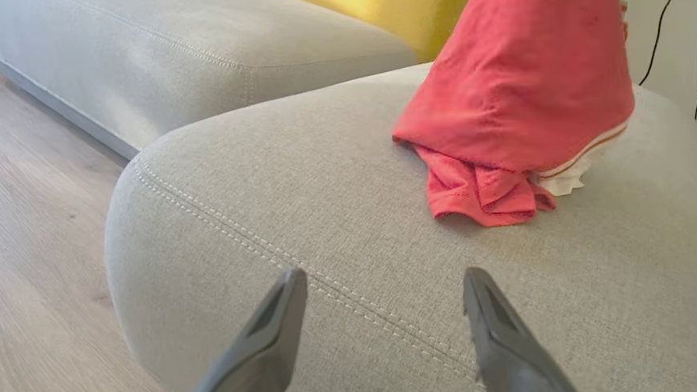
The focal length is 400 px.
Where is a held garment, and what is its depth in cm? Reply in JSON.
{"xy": [526, 92], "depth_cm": 26.6}
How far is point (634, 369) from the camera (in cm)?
21.7
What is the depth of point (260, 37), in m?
0.64
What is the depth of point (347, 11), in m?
1.03
